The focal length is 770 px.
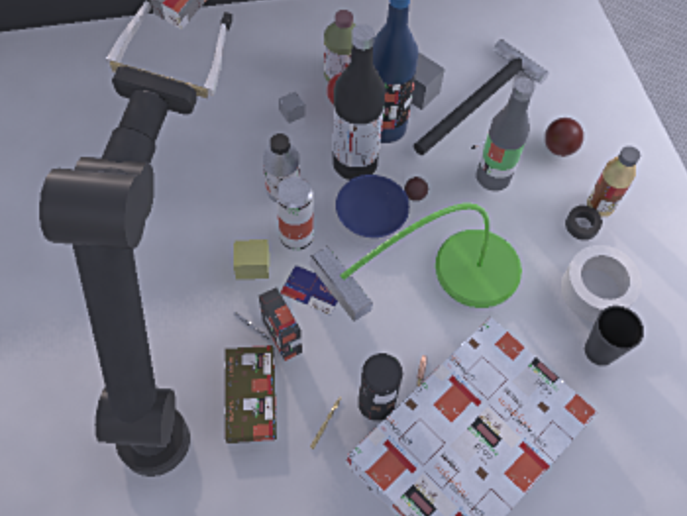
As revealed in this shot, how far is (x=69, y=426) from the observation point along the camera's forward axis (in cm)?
108.6

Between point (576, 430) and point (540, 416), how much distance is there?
5.1 centimetres

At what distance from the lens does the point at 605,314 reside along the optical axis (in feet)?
3.61

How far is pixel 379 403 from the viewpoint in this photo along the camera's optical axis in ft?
3.35

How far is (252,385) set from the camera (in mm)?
1092

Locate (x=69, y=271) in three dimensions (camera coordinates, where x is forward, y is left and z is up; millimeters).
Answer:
(1197, 412, -21)

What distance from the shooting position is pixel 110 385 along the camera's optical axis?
893 mm

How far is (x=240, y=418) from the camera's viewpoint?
106.9 cm

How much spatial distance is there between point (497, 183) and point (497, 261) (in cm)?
14.5

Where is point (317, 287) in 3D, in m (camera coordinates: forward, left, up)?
(1.193, 0.039, -0.045)

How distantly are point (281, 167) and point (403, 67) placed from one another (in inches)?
9.37

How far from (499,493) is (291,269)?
1.492 ft

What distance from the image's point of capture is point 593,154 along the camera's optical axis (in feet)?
4.36

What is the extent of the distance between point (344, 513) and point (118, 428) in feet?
1.04

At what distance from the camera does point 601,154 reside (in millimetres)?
1329

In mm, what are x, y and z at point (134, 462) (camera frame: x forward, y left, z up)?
(1029, 271, -266)

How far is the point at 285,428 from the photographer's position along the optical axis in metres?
1.09
